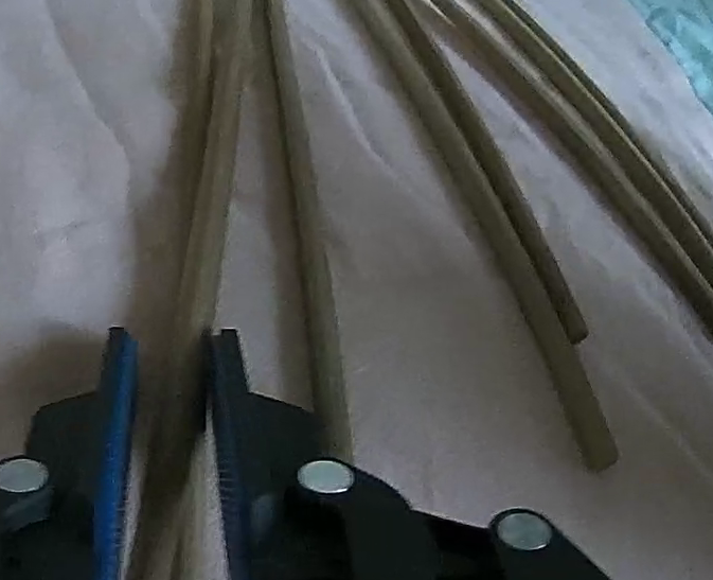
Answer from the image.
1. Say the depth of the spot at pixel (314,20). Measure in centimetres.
20.8 cm
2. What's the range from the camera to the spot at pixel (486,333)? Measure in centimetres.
16.1 cm
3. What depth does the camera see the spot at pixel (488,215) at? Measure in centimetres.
18.1 cm
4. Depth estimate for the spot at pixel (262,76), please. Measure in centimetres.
18.5 cm
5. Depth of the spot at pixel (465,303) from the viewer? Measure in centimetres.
16.4 cm
